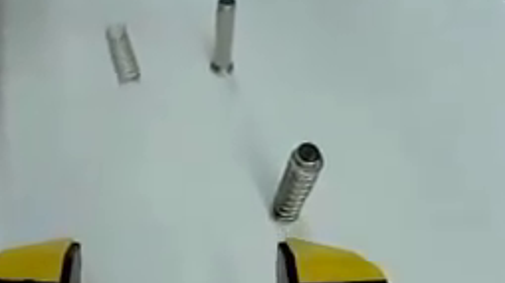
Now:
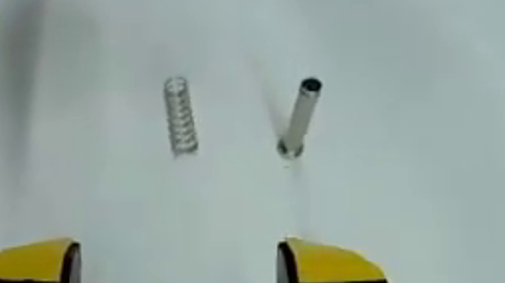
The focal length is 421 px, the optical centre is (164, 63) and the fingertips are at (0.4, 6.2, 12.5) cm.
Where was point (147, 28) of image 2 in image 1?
out of view
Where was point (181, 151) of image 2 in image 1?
[125, 80]
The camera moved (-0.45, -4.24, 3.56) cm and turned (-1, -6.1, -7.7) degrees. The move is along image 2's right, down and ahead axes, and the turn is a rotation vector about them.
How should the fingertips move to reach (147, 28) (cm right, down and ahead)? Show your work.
In image 1: out of view, so can't triangulate
Depth ≈ 33.4 cm
Right of the camera = (x - centre x) × depth / focal length = (147 - 164) × 33.4 / 421 = -1.3 cm
Down from the camera = (y - centre y) × depth / focal length = (28 - 63) × 33.4 / 421 = -2.8 cm
From the fingertips = (right, down, depth) - fingertips = (-1.3, -2.8, 33.4) - (0.4, 6.2, 12.5) = (-1.7, -9.0, 20.9) cm
Would closing now pinch that exact spot? no
